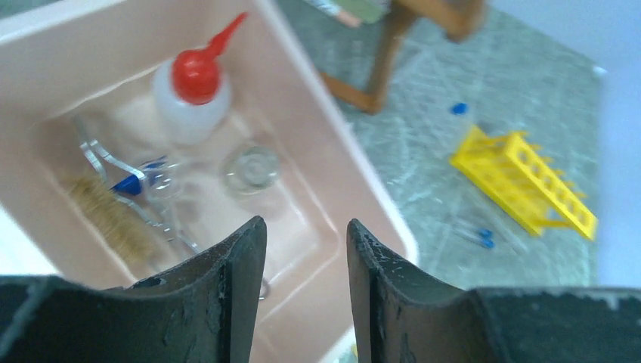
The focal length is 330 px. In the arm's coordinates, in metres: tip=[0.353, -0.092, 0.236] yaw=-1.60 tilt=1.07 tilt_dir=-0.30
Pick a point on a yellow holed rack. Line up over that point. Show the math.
Yellow holed rack: at (500, 162)
Going straight down, the gripper lands at: (223, 221)
Gap right in the image ≈ 0.364 m
Gap up in the image ≈ 0.087 m
Image right, in the arm's axes = (cos(yaw), sin(yaw)) = (cos(-1.60), sin(-1.60)) = (-0.029, -1.000)
Image up, in the arm's axes = (-sin(yaw), cos(yaw)) = (1.000, -0.029)
Move = gap right × image right + gap up × image up = 0.364 × (-0.029, -1.000) + 0.087 × (1.000, -0.029) = (0.076, -0.367) m
Target = tip + move = (0.353, -0.092) + (0.076, -0.367) = (0.429, -0.459) m
Length of the move = √(0.076² + (-0.367)²) = 0.375 m
Already lined up (within 0.02 m)? 0.375 ≥ 0.02, so no
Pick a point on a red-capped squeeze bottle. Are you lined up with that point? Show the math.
Red-capped squeeze bottle: at (190, 83)
Going straight down, the gripper lands at: (223, 221)
Gap right in the image ≈ -0.049 m
Gap up in the image ≈ 0.090 m
Image right, in the arm's axes = (cos(yaw), sin(yaw)) = (cos(-1.60), sin(-1.60)) = (-0.029, -1.000)
Image up, in the arm's axes = (-sin(yaw), cos(yaw)) = (1.000, -0.029)
Move = gap right × image right + gap up × image up = -0.049 × (-0.029, -1.000) + 0.090 × (1.000, -0.029) = (0.091, 0.046) m
Target = tip + move = (0.353, -0.092) + (0.091, 0.046) = (0.444, -0.046) m
Length of the move = √(0.091² + 0.046²) = 0.102 m
Lined up (within 0.02 m)? 0.102 ≥ 0.02, so no
